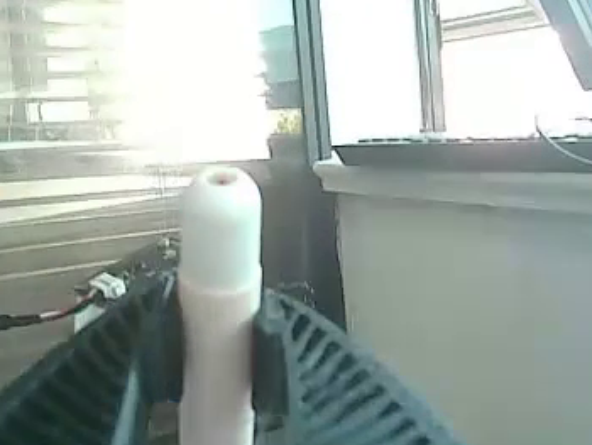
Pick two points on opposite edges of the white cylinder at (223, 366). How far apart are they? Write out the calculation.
Actual span ≈ 1.1 cm
Edge pixels: (185, 366), (251, 366)
Span in the image = 251 − 185 = 66 px
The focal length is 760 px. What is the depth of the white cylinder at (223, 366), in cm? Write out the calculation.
Distance from the camera = focal length × actual span / span in the image = 760 × 1.1 / 66 = 12.7 cm
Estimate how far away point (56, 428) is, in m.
0.092
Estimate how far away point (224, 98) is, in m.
0.784
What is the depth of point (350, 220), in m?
0.781
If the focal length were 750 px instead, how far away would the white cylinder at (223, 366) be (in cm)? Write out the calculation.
Distance from the camera = focal length × actual span / span in the image = 750 × 1.1 / 66 = 12.5 cm
